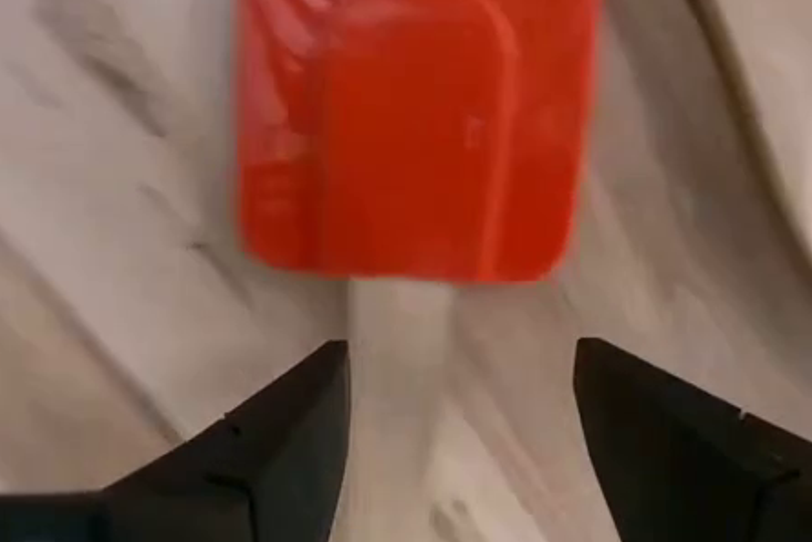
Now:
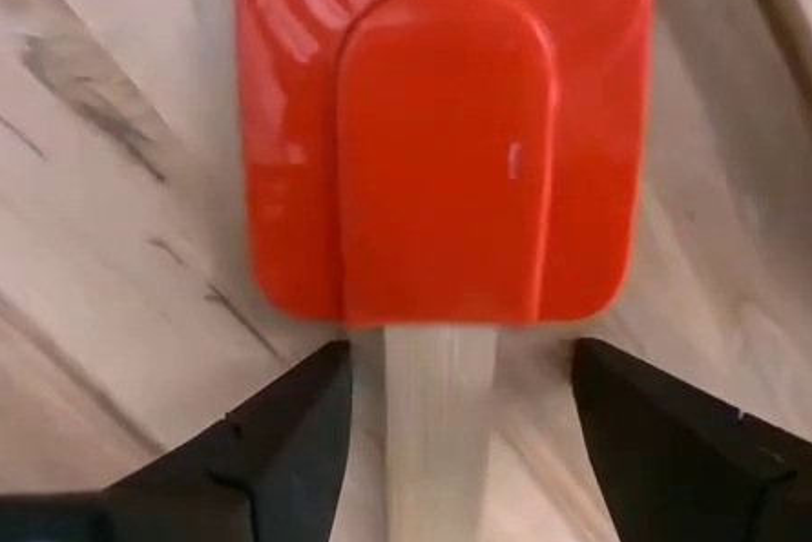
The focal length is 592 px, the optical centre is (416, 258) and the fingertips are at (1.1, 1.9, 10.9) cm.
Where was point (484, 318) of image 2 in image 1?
[438, 274]
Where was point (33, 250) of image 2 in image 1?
[33, 191]
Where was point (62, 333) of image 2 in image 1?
[55, 273]
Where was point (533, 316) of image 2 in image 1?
[484, 276]
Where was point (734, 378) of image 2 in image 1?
[665, 351]
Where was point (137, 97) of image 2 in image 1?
[142, 57]
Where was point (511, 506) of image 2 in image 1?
[458, 458]
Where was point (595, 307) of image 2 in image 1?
[539, 272]
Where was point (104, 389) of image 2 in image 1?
[92, 332]
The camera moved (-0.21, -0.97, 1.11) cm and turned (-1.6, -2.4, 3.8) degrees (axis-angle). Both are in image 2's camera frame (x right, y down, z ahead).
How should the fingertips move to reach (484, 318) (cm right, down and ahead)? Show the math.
Match in image 1: (438, 274)
Lens distortion: small
With the camera's turn undone = (438, 274) rotated by (1.6, 2.4, -3.8) degrees = (463, 255)
Parallax in y = 255 - 318 = -63 px
Pixels from centre = 255 - 258 = -3 px
Depth = (focal length · move down - pixels from centre · move ahead) / parallax = (592 · (-0.97) - (-3) · 1.11) / (-63) = (-574.24 - (-3.33)) / (-63) = -570.91 / (-63) = 9.1 cm
Right of the camera = (x - centre x) · depth / focal length = (484 - 416) · 9.1 / 592 = 1.0 cm
Down from the camera = (y - centre y) · depth / focal length = (318 - 258) · 9.1 / 592 = 0.9 cm
Offset = (right, down, depth) - fingertips = (1.0, 0.9, 9.1) - (1.1, 1.9, 10.9) = (-0.1, -1.0, -1.8) cm
Is that point where the fingertips would close? maybe
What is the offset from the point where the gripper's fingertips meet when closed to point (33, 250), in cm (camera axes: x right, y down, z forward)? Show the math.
Match in image 1: (33, 191)
Lens distortion: small
With the camera's turn undone = (33, 191) rotated by (1.6, 2.4, -3.8) degrees = (62, 200)
Parallax in y = 200 - 250 = -50 px
Pixels from centre = 200 - 258 = -58 px
Depth = (focal length · move down - pixels from centre · move ahead) / parallax = (592 · (-0.97) - (-58) · 1.11) / (-50) = (-574.24 - (-64.38)) / (-50) = -509.86 / (-50) = 10.2 cm
Right of the camera = (x - centre x) · depth / focal length = (33 - 416) · 10.2 / 592 = -6.6 cm
Down from the camera = (y - centre y) · depth / focal length = (250 - 258) · 10.2 / 592 = -0.1 cm
Offset = (right, down, depth) - fingertips = (-6.6, -0.1, 10.2) - (1.1, 1.9, 10.9) = (-7.7, -2.0, -0.7) cm
Is that point where the fingertips would close? no
